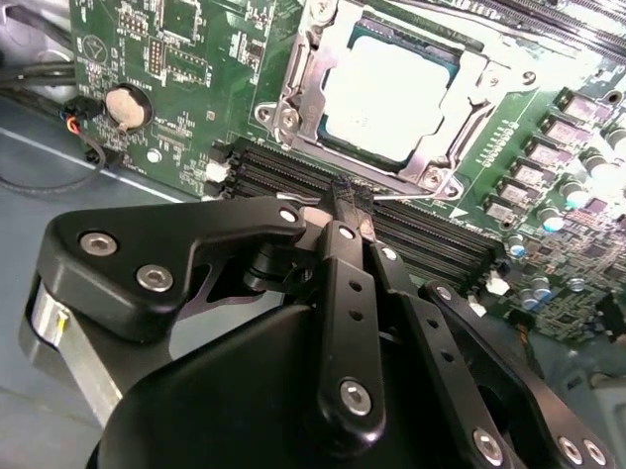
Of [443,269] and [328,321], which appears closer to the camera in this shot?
[328,321]

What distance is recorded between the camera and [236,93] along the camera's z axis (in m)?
0.178

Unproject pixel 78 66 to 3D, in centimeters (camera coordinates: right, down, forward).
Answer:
(-11.4, -8.1, 18.8)

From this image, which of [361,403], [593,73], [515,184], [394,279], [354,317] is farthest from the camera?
[515,184]

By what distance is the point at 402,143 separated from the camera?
167 mm

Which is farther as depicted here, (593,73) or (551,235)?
(551,235)

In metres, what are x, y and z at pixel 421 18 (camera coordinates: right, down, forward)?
(0.039, -0.079, 0.141)

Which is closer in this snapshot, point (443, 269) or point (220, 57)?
point (220, 57)

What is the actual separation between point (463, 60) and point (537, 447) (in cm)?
12.6

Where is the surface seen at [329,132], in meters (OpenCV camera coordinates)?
(0.007, -0.045, 0.171)

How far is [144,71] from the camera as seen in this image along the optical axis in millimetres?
181

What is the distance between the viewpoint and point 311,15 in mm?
147

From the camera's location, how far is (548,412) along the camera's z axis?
84 mm

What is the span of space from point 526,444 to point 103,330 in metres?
0.086

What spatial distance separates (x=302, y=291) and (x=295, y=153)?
3.97 inches

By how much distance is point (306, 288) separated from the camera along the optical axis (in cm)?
10.2

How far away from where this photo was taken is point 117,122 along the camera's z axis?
0.199 meters

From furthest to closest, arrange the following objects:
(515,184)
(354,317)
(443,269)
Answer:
(443,269), (515,184), (354,317)

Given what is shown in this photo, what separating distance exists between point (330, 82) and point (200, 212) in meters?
0.092

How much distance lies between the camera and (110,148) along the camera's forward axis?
21.3cm

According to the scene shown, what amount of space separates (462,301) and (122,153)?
188 mm

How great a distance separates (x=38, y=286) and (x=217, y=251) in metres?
0.035

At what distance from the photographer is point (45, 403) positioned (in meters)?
0.129
